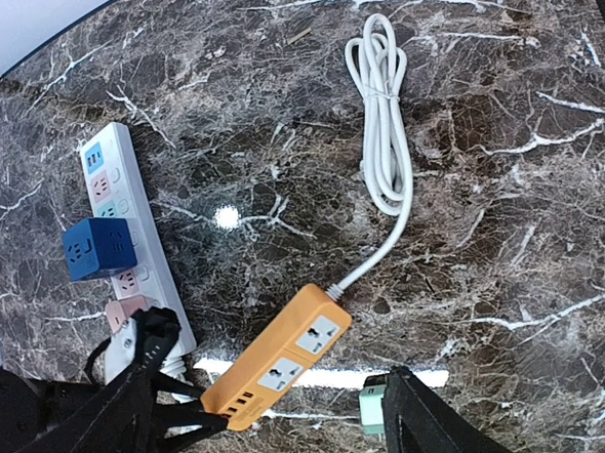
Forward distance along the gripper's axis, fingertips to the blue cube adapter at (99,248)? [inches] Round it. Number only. 9
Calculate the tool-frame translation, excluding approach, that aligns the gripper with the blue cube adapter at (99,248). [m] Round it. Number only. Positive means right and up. (-0.18, -0.10)
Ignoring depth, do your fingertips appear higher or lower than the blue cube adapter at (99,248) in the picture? lower
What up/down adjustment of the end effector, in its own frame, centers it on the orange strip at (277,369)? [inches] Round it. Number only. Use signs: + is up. -6
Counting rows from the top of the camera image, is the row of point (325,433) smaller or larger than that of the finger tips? larger
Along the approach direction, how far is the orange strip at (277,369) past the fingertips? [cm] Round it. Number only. 13
